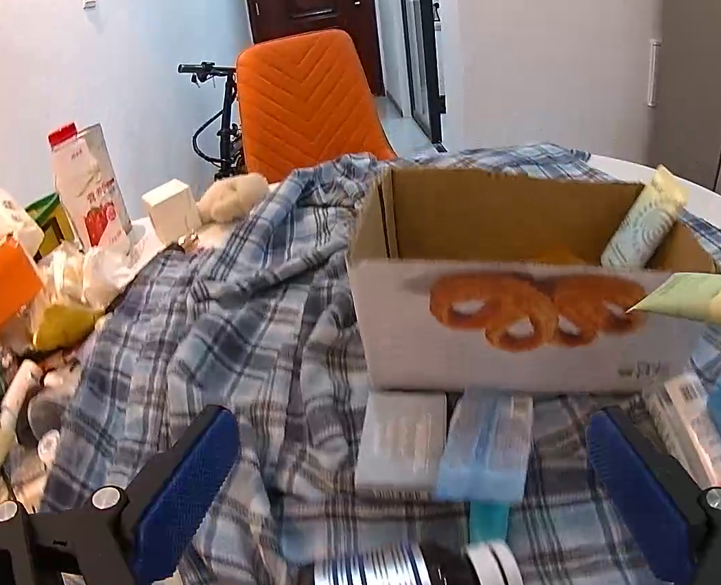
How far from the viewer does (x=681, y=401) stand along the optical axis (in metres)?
0.179

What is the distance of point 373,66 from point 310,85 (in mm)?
3140

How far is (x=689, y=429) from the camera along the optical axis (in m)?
0.164

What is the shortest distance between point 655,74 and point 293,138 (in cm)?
161.4

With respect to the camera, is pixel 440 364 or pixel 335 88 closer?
pixel 440 364

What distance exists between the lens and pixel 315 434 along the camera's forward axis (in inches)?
9.58

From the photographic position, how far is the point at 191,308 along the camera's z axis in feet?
1.111

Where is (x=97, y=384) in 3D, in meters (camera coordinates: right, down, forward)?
(-0.200, 0.069, 0.267)

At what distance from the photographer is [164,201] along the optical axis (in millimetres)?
479

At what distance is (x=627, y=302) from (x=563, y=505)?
0.115m

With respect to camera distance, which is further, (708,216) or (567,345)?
(708,216)

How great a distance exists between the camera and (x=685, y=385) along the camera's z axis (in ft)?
0.602

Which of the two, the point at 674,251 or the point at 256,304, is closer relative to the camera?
the point at 674,251

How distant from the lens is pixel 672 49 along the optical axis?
1202mm

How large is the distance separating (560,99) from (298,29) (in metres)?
3.006

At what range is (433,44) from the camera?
2206 millimetres

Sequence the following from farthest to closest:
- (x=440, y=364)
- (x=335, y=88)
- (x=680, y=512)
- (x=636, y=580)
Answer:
1. (x=335, y=88)
2. (x=440, y=364)
3. (x=636, y=580)
4. (x=680, y=512)

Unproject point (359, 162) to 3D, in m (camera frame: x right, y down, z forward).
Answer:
(-0.004, -0.178, 0.562)

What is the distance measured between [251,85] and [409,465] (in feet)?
3.724

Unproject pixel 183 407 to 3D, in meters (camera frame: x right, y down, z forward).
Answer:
(-0.115, 0.073, 0.247)

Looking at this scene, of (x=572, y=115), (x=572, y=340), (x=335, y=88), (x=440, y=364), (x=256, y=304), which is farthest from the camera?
(x=572, y=115)

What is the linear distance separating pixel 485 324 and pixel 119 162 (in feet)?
4.712

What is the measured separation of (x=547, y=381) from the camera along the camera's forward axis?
0.232 metres
